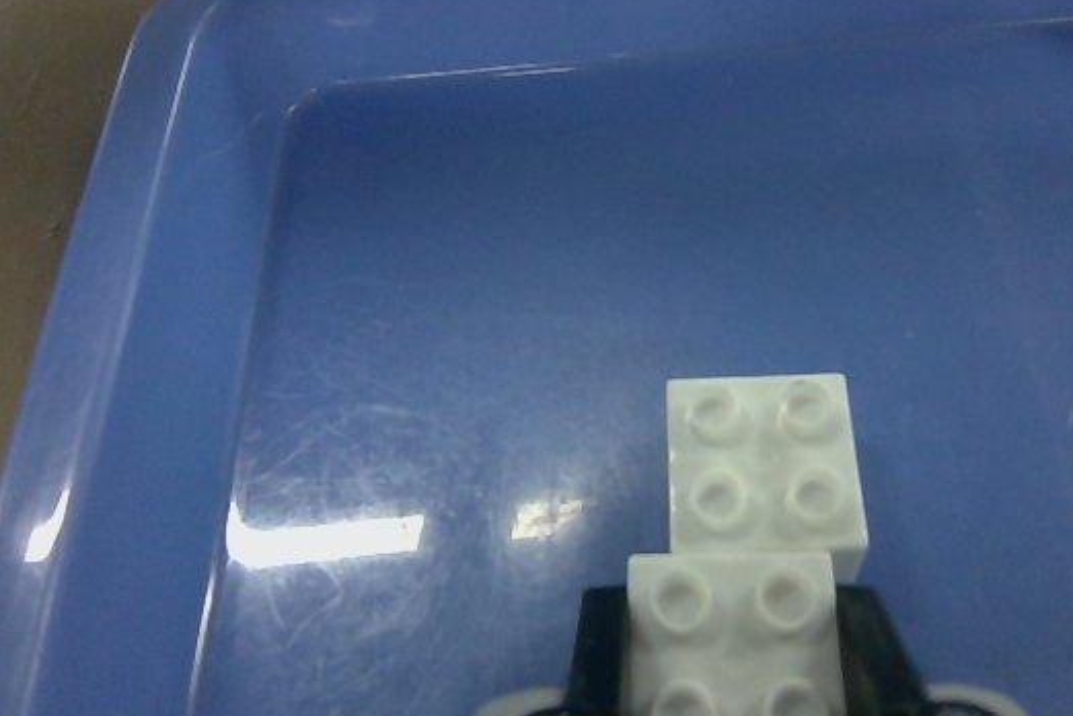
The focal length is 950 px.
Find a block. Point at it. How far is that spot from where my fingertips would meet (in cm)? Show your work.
Where the fingertips would meet: at (732, 653), depth ~ 16.0 cm
Block: at (763, 451), depth ~ 16.4 cm
Ahead = object depth - fingertip depth = 16.4 - 16.0 = 0.4 cm
Right of the fingertips ~ 0.6 cm
Down from the fingertips ~ -3.3 cm
Distance = sqrt(ahead**2 + right**2 + down**2) = sqrt(0.4**2 + 0.6**2 + (-3.3)**2) = 3.4 cm
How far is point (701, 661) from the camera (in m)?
0.140
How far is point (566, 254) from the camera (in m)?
0.212
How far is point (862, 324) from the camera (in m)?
0.200
